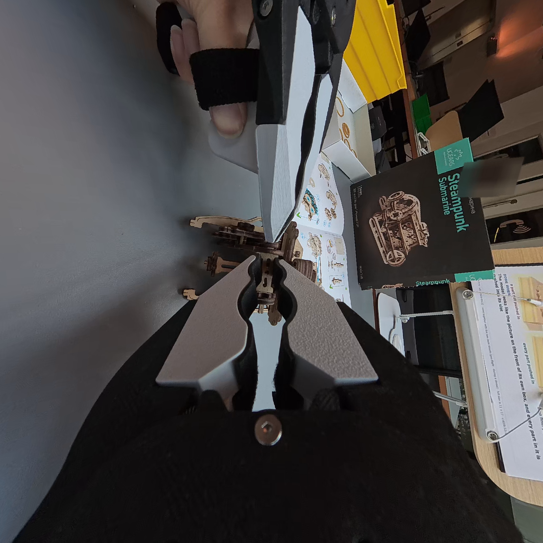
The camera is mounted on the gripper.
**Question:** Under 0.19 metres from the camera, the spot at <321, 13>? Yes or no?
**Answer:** yes

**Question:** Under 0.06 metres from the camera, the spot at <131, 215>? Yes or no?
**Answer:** no

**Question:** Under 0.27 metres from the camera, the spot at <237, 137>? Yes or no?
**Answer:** yes

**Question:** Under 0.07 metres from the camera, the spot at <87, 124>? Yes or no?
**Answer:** no

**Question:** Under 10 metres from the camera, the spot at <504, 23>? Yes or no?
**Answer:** yes

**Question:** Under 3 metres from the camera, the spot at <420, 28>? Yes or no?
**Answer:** yes

